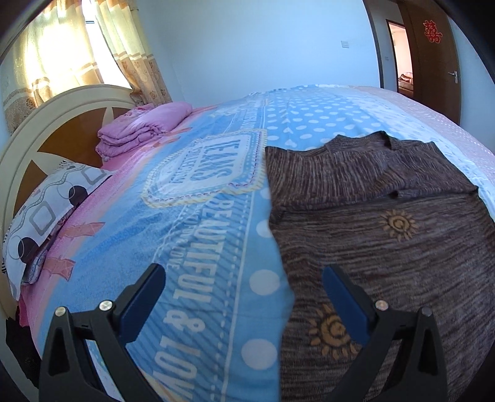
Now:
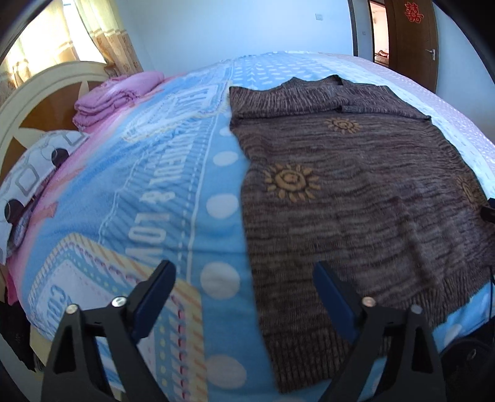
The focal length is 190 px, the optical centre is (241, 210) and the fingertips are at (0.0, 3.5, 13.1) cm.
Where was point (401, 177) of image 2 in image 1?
[447, 309]
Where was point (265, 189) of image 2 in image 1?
[308, 342]
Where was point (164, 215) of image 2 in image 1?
[194, 350]
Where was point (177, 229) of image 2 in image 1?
[209, 370]
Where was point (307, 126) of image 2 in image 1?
[361, 228]
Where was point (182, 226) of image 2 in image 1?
[215, 370]
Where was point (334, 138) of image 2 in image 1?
[390, 251]
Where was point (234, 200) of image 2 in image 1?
[272, 350]
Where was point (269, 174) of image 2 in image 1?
[315, 322]
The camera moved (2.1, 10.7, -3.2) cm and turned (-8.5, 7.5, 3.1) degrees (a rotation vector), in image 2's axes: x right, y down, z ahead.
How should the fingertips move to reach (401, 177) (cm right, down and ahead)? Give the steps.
Same point in image 1: (447, 309)
Lens distortion: too large to triangulate
Estimated depth ~ 14.9 cm
Right of the camera ~ 17.4 cm
Down from the camera ~ -3.7 cm
From the fingertips = (right, down, depth) - fingertips = (17.4, -3.7, 14.9) - (0.0, 3.5, 13.1) = (17.4, -7.2, 1.8) cm
Is that point where the fingertips would close? no
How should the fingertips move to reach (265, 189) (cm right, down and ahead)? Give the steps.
Same point in image 1: (308, 342)
Lens distortion: too large to triangulate
Estimated depth ~ 17.4 cm
Right of the camera = (x - centre x) * depth / focal length = (265 - 241) * 17.4 / 190 = 2.2 cm
Down from the camera = (y - centre y) * depth / focal length = (189 - 210) * 17.4 / 190 = -1.9 cm
From the fingertips = (right, down, depth) - fingertips = (2.2, -1.9, 17.4) - (0.0, 3.5, 13.1) = (2.2, -5.4, 4.3) cm
Is that point where the fingertips would close? no
